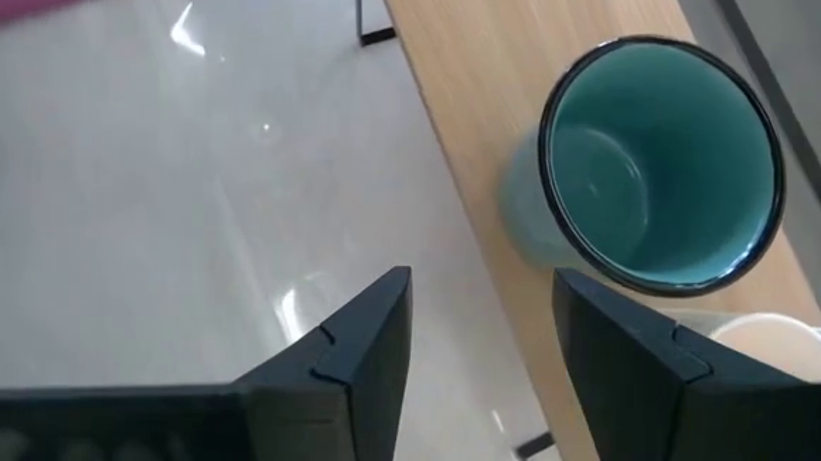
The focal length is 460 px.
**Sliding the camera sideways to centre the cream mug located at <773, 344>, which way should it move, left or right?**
Right.

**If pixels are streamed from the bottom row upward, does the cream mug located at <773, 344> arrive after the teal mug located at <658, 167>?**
No.

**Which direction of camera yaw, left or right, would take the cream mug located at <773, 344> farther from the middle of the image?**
Left.

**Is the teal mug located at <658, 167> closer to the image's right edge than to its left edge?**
Yes.

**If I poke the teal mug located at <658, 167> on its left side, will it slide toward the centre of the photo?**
No.

